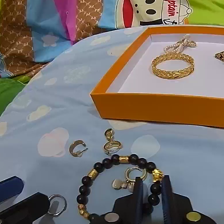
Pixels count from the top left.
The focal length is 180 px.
Prompt: Can you tell how far the spot at (20, 213) is from the camera? Tell me briefly.
Response: It's about 10.0 centimeters away.

Prompt: Can you tell how far the small charm earring at (127, 180) is from the camera? Tell me briefly.
Response: It's about 12.8 centimeters away.

Prompt: Can you tell how far the box at (204, 115) is from the camera? Tell me briefly.
Response: It's about 13.0 centimeters away.

Prompt: Can you tell how far the spot at (66, 192) is from the camera? Tell me briefly.
Response: It's about 14.0 centimeters away.

